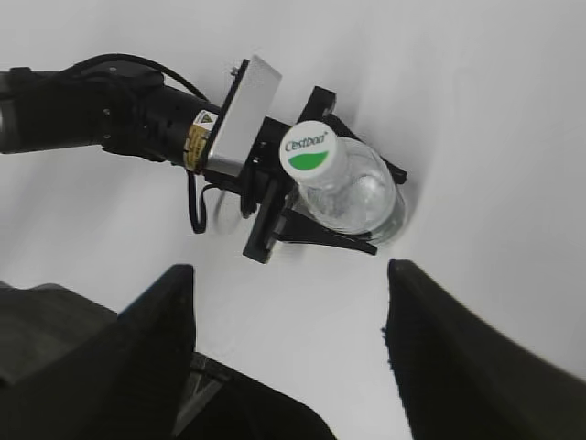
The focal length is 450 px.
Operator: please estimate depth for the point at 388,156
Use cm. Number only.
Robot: 38
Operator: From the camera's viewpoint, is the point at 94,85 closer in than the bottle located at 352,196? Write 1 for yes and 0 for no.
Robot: 0
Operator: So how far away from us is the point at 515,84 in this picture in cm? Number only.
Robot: 36
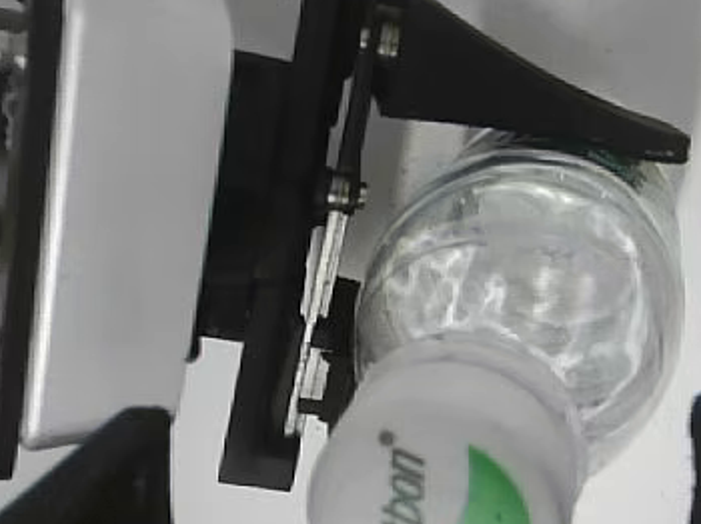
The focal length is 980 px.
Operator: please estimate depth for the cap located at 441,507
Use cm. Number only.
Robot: 11
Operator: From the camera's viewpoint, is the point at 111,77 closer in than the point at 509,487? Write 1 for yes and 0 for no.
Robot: 0
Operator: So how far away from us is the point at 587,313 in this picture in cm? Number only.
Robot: 16
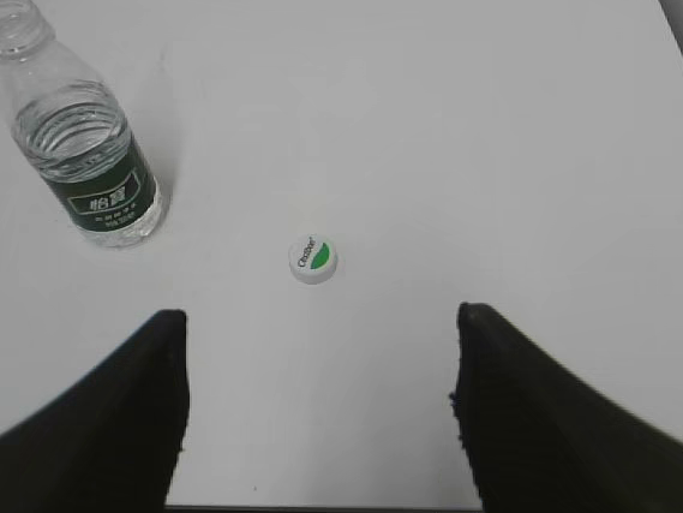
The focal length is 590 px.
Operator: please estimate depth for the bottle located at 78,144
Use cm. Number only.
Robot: 31
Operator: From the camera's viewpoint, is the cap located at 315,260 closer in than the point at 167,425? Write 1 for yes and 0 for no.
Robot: 0
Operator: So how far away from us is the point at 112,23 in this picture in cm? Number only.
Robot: 51
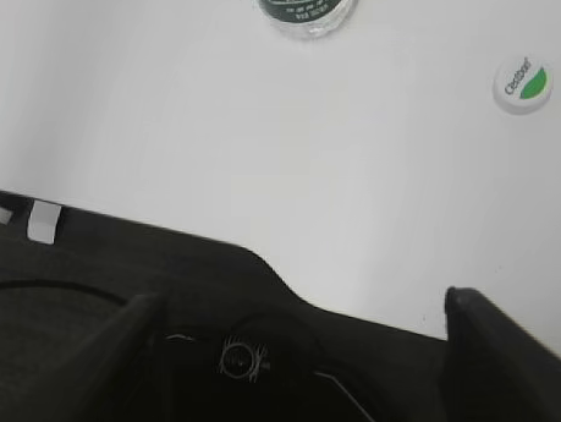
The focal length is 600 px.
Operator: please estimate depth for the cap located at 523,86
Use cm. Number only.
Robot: 32
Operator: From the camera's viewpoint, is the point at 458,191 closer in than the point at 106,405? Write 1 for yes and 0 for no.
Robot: 0
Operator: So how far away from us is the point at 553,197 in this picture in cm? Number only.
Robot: 32
